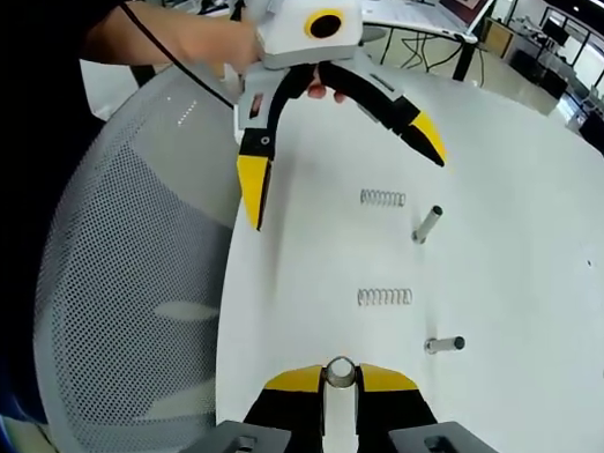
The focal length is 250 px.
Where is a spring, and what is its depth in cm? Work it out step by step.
Position in the image: (380, 198)
Edges: (360, 195), (405, 200)
Span in the image = √((405 − 360)² + (200 − 195)²) = 45 px
Physical span ≈ 5.5 cm
Depth = focal length × physical span / span in the image = 250 × 5.5 / 45 = 30.6 cm
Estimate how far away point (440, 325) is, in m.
0.228
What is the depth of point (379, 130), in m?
0.332
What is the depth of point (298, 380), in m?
0.091
